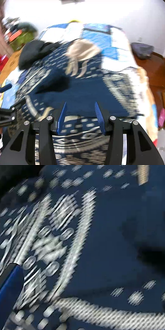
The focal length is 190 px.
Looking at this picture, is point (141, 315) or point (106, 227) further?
point (106, 227)

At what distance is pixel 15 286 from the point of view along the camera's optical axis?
105 millimetres

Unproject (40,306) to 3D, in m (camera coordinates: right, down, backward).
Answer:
(-0.045, 0.065, -0.200)

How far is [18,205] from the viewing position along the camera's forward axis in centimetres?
28.6

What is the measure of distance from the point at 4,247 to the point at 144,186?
214mm

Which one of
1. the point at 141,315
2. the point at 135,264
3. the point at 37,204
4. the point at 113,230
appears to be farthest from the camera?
the point at 37,204

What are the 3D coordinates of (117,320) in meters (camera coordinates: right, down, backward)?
(0.031, 0.070, -0.171)

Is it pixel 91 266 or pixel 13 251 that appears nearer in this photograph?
pixel 91 266

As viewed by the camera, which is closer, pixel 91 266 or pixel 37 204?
pixel 91 266

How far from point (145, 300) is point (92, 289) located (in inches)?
2.13

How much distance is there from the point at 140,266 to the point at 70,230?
9.5cm

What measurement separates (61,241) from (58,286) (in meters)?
0.057

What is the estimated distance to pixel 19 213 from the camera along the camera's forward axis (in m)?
0.274

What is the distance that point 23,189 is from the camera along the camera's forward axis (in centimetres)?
27.7

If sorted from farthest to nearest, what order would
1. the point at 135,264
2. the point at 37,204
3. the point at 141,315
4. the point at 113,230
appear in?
the point at 37,204 → the point at 113,230 → the point at 135,264 → the point at 141,315

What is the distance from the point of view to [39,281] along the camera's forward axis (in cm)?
21.3

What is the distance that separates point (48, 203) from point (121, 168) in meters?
0.120

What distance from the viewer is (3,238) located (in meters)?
0.259

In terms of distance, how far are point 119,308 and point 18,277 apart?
108 mm

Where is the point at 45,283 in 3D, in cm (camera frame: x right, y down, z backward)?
(-4.1, 4.1, -21.0)

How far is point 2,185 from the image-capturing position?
0.859 ft

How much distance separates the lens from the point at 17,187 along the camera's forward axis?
0.273 meters

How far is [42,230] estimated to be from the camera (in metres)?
0.246
